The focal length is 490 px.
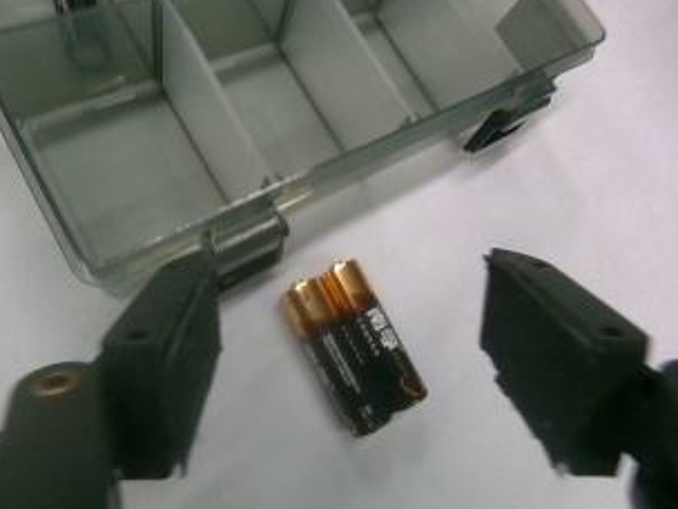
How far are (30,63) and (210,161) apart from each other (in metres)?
0.056

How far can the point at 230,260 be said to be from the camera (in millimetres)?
128

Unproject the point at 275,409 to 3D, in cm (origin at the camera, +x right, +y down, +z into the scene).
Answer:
(-2.0, 4.8, 14.8)

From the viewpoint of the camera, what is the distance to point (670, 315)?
0.215 m

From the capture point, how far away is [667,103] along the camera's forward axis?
25.6 cm

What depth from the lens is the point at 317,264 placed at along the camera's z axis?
0.545ft

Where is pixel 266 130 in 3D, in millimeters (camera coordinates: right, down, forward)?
(-26, -44, 172)

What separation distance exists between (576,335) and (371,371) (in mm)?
84

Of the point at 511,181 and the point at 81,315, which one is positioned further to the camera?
the point at 511,181

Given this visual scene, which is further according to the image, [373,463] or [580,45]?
[580,45]

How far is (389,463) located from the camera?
0.156 m

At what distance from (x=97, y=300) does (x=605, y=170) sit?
0.217 m

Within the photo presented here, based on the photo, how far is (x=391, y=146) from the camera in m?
0.144

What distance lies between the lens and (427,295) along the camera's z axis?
17.8cm

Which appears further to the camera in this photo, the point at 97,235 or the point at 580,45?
the point at 580,45

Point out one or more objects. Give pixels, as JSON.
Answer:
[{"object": "clear grey compartment box", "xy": [170, 253]}]

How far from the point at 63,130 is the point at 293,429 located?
119mm

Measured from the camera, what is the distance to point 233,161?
0.452 feet
